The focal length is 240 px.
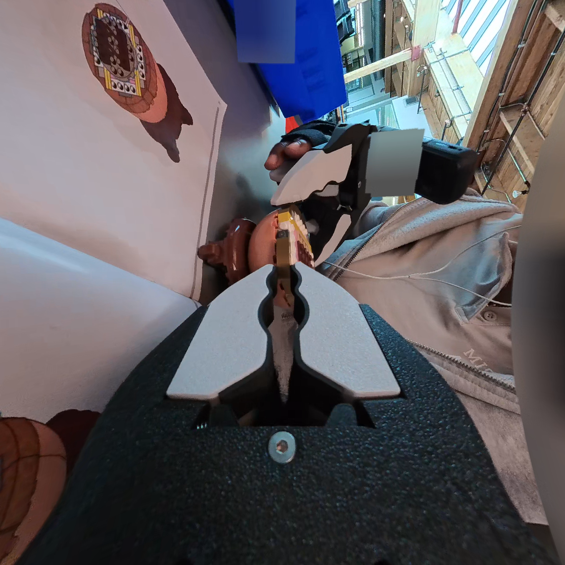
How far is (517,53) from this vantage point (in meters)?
3.18

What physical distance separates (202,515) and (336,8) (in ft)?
15.22

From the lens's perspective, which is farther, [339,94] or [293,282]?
[339,94]

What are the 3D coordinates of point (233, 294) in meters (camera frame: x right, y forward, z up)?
(-0.021, 0.102, -0.005)

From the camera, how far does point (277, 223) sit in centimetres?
16.2

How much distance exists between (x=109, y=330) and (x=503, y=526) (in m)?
0.13

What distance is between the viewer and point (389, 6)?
481.3 cm

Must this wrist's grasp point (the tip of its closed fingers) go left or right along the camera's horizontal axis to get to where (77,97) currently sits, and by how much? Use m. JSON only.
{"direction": "left", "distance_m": 0.089}

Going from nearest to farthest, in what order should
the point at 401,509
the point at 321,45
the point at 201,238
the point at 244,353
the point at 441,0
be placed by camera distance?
the point at 401,509, the point at 244,353, the point at 201,238, the point at 321,45, the point at 441,0

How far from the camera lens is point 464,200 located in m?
0.32

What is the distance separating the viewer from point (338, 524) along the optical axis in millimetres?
40

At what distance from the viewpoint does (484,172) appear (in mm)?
4690

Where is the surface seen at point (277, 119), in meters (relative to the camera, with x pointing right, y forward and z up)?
(-0.008, 0.412, 0.283)

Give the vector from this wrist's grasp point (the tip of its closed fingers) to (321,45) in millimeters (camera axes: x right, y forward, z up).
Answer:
(47, 143, 278)

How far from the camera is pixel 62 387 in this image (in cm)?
8.1

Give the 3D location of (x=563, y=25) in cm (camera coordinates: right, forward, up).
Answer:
(307.8, 259.5, 281.4)

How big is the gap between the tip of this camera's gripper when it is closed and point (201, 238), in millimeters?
68

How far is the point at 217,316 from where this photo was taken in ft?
0.30

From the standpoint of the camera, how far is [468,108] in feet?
14.80

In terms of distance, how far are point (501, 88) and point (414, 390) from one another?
5.70 meters

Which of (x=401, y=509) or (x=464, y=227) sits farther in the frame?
(x=464, y=227)

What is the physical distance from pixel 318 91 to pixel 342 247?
231mm

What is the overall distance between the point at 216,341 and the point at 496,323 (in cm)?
32.2

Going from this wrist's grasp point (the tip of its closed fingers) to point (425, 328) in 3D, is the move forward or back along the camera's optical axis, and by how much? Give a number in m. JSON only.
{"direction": "forward", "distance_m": 0.143}

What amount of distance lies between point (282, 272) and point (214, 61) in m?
0.23

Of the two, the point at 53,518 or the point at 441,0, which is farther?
the point at 441,0

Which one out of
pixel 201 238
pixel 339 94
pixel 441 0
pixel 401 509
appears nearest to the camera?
pixel 401 509
